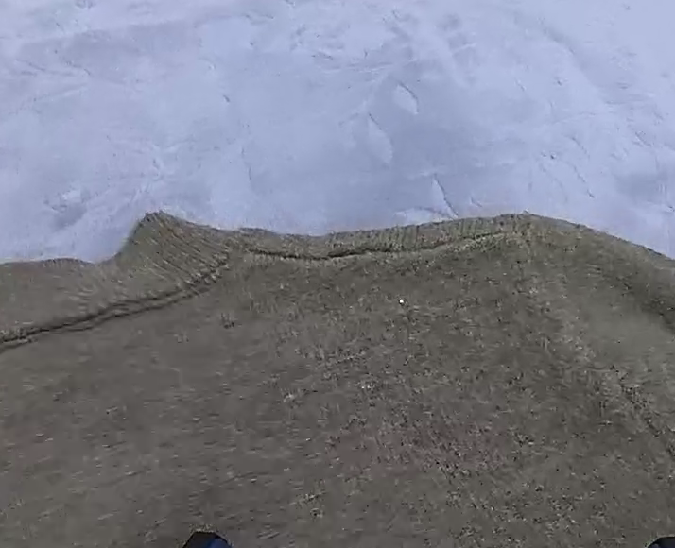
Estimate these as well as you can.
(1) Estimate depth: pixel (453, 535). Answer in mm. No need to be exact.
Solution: About 109 millimeters.
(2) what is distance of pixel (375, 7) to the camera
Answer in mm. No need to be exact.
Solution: It's 275 millimeters away.
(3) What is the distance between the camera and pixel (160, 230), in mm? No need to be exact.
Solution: Approximately 159 millimeters.
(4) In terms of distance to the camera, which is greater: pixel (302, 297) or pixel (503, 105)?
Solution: Pixel (503, 105) is further.
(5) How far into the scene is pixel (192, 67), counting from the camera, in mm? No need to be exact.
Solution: Around 227 millimeters.
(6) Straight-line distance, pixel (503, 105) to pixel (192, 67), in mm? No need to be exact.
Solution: They're about 134 millimeters apart.
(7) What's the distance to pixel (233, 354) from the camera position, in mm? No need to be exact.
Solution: Somewhere near 135 millimeters.
